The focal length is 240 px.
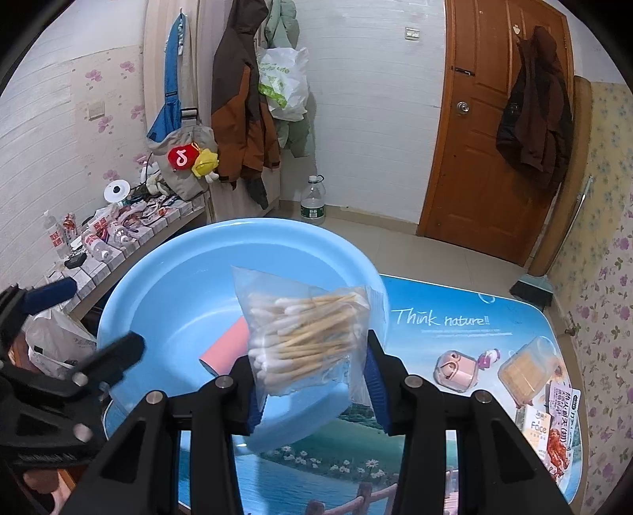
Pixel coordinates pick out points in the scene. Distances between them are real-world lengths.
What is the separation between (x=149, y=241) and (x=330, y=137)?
118.0 centimetres

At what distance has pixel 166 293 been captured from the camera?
239 millimetres

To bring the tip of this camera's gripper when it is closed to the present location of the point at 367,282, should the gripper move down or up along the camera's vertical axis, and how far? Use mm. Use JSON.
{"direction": "up", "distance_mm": 27}

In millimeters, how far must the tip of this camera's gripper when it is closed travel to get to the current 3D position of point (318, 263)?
144

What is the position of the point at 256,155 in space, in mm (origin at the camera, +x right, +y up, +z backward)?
(-260, 503, -943)

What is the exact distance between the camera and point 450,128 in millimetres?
1045

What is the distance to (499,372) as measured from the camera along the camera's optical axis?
0.218 m

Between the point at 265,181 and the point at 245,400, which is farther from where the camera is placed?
the point at 265,181

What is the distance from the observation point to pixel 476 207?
1259 mm

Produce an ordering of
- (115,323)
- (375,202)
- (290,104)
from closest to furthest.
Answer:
(115,323) → (290,104) → (375,202)

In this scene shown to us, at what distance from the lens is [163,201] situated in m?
0.878

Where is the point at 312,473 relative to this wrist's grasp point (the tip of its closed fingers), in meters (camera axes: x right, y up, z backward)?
(-0.005, -0.132, -0.022)

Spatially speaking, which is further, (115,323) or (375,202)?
(375,202)

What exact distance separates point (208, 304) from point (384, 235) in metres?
1.400

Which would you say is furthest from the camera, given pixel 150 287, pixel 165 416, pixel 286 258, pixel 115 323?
pixel 286 258

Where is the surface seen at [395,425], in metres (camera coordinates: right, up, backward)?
(0.025, -0.048, -0.062)

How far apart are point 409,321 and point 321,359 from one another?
0.754 ft

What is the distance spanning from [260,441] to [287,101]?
109.4 centimetres

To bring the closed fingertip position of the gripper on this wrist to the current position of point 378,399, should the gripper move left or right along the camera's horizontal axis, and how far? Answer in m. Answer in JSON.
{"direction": "right", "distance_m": 0.021}

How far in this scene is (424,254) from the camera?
138.1 cm

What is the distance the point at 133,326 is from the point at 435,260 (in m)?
1.475

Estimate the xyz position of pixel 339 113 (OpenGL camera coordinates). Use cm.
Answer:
(13.4, 95.0, -123.4)

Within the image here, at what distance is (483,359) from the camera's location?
8.74 inches

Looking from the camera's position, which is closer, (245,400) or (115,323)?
(245,400)

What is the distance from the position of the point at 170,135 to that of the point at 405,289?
38.04 inches

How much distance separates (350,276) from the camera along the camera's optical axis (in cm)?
23.1

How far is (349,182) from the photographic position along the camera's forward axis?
150.3 cm
